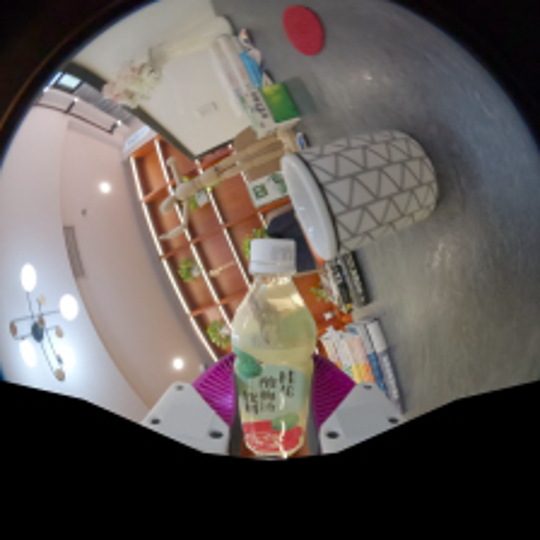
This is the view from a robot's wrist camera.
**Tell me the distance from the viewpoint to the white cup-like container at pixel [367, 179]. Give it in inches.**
3.9 inches

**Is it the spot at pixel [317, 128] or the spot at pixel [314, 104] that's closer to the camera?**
the spot at pixel [314, 104]

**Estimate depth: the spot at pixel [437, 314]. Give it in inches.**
6.0 inches

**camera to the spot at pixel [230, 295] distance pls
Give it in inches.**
102.8 inches

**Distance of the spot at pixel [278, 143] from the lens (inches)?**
16.7 inches

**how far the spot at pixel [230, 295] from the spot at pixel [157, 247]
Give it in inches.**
43.7 inches

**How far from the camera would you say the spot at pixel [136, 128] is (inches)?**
79.7 inches

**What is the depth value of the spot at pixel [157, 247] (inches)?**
92.2 inches

